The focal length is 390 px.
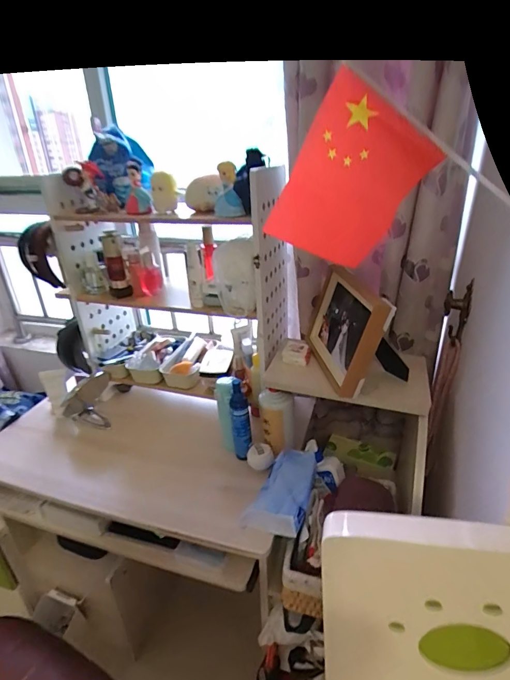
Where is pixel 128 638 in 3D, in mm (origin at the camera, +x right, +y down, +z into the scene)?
(-353, 831, 1073)

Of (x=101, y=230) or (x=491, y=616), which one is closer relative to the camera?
(x=491, y=616)

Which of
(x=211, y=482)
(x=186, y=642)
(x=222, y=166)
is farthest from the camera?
(x=186, y=642)

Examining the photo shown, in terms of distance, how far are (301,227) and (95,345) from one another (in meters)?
0.820

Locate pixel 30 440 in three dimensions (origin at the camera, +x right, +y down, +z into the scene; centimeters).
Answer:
(-58.9, 26.4, 101.2)

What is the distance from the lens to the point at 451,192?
2.611 ft

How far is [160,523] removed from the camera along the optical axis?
759 millimetres

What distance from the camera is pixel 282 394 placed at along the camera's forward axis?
83.8 cm

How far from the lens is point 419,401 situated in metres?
0.752

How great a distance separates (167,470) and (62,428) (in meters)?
0.352

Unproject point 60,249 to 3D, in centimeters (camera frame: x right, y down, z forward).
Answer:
(-50.1, -23.4, 99.3)

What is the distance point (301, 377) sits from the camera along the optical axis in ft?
2.720

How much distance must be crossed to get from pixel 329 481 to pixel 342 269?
467 mm

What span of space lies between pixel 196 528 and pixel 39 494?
383mm

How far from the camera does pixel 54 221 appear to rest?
94.8 centimetres

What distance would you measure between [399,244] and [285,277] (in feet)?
0.974

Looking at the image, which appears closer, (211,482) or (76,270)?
(211,482)

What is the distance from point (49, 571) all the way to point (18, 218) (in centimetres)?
129.9

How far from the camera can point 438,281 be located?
0.908m

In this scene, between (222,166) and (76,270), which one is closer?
(222,166)

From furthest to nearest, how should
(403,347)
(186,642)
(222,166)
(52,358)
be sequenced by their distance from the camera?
(52,358) > (186,642) > (403,347) > (222,166)

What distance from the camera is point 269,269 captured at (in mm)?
847

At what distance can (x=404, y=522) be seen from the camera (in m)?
0.470
